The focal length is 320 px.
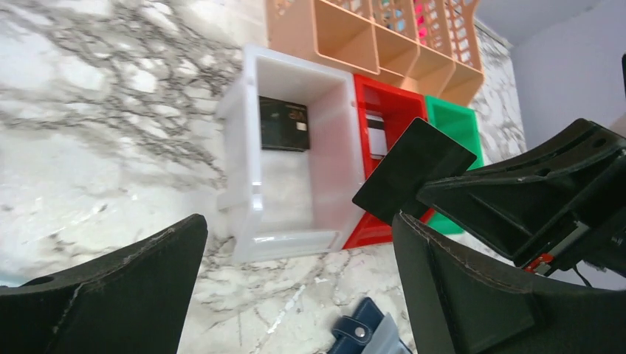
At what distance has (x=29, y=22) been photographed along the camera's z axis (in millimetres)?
245

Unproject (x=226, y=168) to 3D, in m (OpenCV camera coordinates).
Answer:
(-0.088, -0.012, 0.314)

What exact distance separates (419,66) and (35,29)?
0.414 m

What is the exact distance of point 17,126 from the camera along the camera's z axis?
0.230 metres

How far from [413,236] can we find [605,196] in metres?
0.156

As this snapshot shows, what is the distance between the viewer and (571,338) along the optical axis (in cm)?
5.2

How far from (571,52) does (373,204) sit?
0.793 m

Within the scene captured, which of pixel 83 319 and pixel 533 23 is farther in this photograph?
pixel 533 23

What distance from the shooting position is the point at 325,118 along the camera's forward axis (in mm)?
352

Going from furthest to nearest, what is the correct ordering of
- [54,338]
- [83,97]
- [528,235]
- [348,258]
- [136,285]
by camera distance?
[348,258] → [83,97] → [528,235] → [136,285] → [54,338]

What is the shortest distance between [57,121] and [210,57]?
147mm

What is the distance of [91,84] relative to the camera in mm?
262

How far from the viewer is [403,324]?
0.416 m

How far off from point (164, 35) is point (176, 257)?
0.271 m

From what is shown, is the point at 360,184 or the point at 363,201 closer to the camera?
the point at 363,201

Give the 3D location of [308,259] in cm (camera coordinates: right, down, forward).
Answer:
(-0.9, 8.7, 35.0)

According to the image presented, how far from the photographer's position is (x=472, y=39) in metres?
0.499

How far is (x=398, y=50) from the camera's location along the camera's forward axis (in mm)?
403

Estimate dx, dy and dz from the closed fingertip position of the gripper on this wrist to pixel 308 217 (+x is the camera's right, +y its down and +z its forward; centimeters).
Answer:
(-0.2, 2.3, 20.9)

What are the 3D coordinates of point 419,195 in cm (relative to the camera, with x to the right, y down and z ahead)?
(7.7, 1.1, 23.9)

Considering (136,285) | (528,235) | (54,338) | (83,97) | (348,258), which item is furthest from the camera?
(348,258)

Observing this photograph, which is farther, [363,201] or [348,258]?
[348,258]

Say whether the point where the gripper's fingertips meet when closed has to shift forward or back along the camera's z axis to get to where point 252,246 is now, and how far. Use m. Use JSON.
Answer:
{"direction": "forward", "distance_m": 0.121}

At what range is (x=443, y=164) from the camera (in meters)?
0.230

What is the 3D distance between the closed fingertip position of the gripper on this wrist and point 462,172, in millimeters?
141

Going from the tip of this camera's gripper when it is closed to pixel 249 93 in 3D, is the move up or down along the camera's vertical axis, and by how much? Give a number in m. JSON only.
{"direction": "up", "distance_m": 0.089}

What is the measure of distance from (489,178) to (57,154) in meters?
0.316
